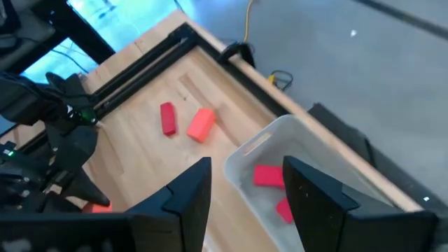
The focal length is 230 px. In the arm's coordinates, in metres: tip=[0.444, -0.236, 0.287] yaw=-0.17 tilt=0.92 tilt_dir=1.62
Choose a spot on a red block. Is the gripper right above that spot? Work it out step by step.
Red block: at (166, 108)
Where the gripper would land: (286, 229)
Offset right in the image ~ -0.222 m
Offset up in the image ~ 0.246 m
Image right, in the arm's axes = (cos(yaw), sin(yaw)) = (cos(-0.17), sin(-0.17)) = (0.986, -0.169)
Image up, in the arm's axes = (-sin(yaw), cos(yaw)) = (0.169, 0.986)
Move = offset right * image right + offset up * image up = -0.222 * (0.986, -0.169) + 0.246 * (0.169, 0.986) = (-0.177, 0.280) m
Target = tip + move = (0.444, -0.236) + (-0.177, 0.280) = (0.267, 0.044) m
Distance to move = sqrt((-0.177)**2 + 0.280**2) = 0.331 m
Lined up (within 0.02 m)? 0.331 >= 0.02, so no
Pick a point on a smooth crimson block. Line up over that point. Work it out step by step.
Smooth crimson block: at (283, 210)
Where the gripper would land: (286, 229)
Offset right in the image ~ 0.001 m
Offset up in the image ~ 0.025 m
Image right, in the arm's axes = (cos(yaw), sin(yaw)) = (cos(-0.17), sin(-0.17)) = (0.986, -0.169)
Image up, in the arm's axes = (-sin(yaw), cos(yaw)) = (0.169, 0.986)
Move = offset right * image right + offset up * image up = 0.001 * (0.986, -0.169) + 0.025 * (0.169, 0.986) = (0.005, 0.024) m
Target = tip + move = (0.444, -0.236) + (0.005, 0.024) = (0.449, -0.212) m
Distance to move = sqrt(0.005**2 + 0.024**2) = 0.025 m
Lined up to begin with (within 0.02 m)? 0.025 >= 0.02, so no
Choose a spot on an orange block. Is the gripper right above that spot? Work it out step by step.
Orange block: at (203, 122)
Where the gripper would land: (286, 229)
Offset right in the image ~ -0.131 m
Offset up in the image ~ 0.191 m
Image right, in the arm's axes = (cos(yaw), sin(yaw)) = (cos(-0.17), sin(-0.17)) = (0.986, -0.169)
Image up, in the arm's axes = (-sin(yaw), cos(yaw)) = (0.169, 0.986)
Move = offset right * image right + offset up * image up = -0.131 * (0.986, -0.169) + 0.191 * (0.169, 0.986) = (-0.097, 0.210) m
Target = tip + move = (0.444, -0.236) + (-0.097, 0.210) = (0.347, -0.026) m
Distance to move = sqrt((-0.097)**2 + 0.210**2) = 0.231 m
Lined up (within 0.02 m)? 0.231 >= 0.02, so no
